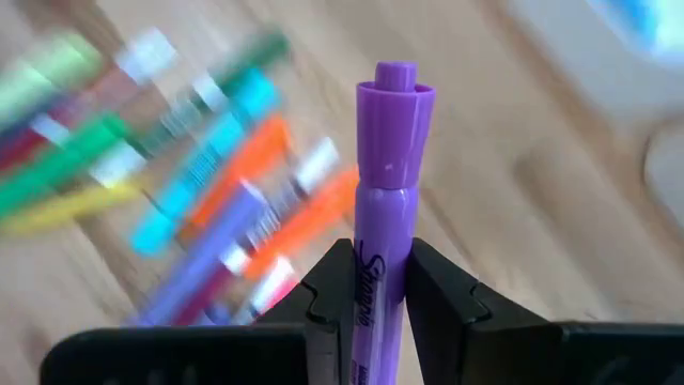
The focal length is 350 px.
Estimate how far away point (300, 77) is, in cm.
20.1
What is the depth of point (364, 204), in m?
0.087
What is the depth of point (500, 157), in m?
0.194
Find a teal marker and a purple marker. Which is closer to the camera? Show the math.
Teal marker: at (254, 101), depth ~ 19.2 cm
Purple marker: at (395, 102), depth ~ 7.5 cm
Comparison: 7.5 < 19.2
Closer to the camera: purple marker
